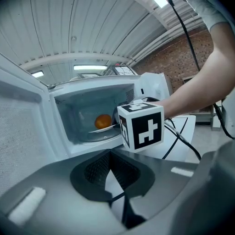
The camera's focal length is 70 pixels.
Prompt: In this image, which is closer: pixel (72, 58) or pixel (61, 137)?
Response: pixel (61, 137)

Prompt: what is distance of pixel (128, 130) to the camera
Response: 4 inches

Prompt: How far is pixel (148, 110) located from pixel (58, 91)?
Response: 9 inches

Prompt: Camera distance of pixel (88, 61)?
Response: 79 inches

